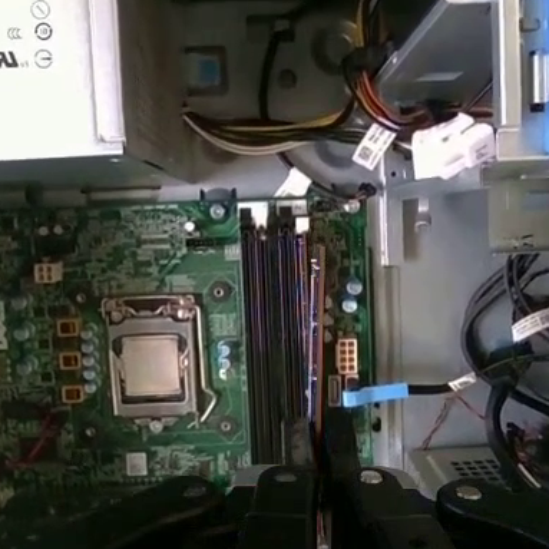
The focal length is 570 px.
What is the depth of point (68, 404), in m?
0.31
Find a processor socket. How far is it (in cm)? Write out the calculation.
Location: (158, 371)
Opposite edges: (152, 296), (166, 417)
Size in the image = √((166 - 152)² + (417 - 296)²) = 122 px
Real size ≈ 6.7 cm
Distance = focal length · real size / size in the image = 570 · 6.7 / 122 = 31.3 cm
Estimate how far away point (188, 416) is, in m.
0.31
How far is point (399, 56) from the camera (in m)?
0.22
